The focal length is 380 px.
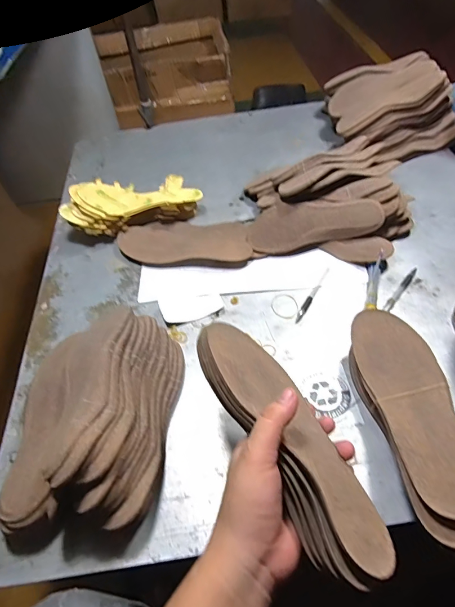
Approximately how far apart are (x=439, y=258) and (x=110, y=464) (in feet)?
2.040

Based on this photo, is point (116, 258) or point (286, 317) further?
point (116, 258)

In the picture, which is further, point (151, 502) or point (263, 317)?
point (263, 317)

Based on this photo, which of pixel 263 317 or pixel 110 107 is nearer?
pixel 263 317

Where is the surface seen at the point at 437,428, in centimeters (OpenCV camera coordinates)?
(22.7, 13.5, 41.1)

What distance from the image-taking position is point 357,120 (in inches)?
31.90

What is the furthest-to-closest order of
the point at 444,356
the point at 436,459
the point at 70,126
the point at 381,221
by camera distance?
the point at 70,126 → the point at 381,221 → the point at 444,356 → the point at 436,459

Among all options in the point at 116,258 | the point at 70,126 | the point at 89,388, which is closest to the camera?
the point at 89,388

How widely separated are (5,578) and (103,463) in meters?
0.190

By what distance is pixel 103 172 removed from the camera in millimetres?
930

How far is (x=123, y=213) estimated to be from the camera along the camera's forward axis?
0.730 metres

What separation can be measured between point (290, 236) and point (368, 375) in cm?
28.8

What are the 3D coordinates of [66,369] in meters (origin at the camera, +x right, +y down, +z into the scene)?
(-0.212, 0.087, 0.498)

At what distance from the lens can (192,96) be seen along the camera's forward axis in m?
1.427

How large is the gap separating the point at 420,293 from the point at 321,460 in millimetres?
392

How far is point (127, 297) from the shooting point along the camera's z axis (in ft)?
2.176

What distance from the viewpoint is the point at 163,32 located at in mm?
1682

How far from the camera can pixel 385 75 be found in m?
0.879

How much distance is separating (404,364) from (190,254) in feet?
1.340

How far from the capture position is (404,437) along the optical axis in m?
0.410

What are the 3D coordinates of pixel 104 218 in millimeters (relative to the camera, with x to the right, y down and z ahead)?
(-235, -163, 723)

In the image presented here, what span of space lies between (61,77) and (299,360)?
129.0 cm

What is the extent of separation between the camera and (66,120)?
1.350 meters
